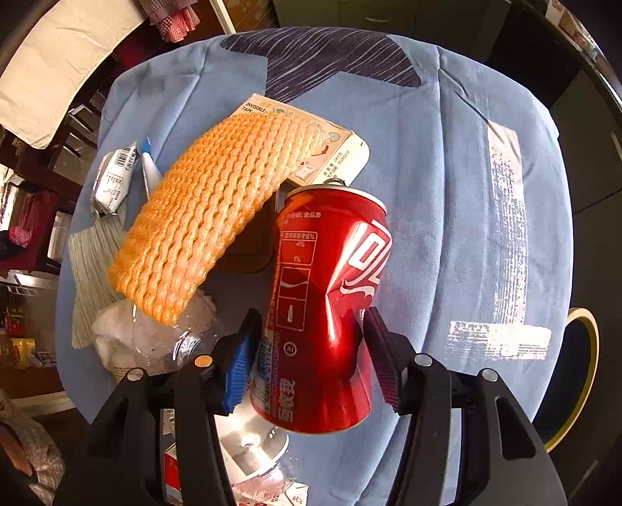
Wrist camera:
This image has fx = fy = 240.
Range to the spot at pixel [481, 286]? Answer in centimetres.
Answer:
13.9 centimetres
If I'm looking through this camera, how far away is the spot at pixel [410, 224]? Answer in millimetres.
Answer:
153 millimetres
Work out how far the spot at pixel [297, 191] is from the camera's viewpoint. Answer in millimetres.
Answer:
106 millimetres
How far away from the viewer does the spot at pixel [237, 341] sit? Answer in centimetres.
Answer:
8.9 centimetres
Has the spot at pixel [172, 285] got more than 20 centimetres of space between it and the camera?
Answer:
no
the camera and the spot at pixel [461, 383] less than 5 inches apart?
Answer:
yes
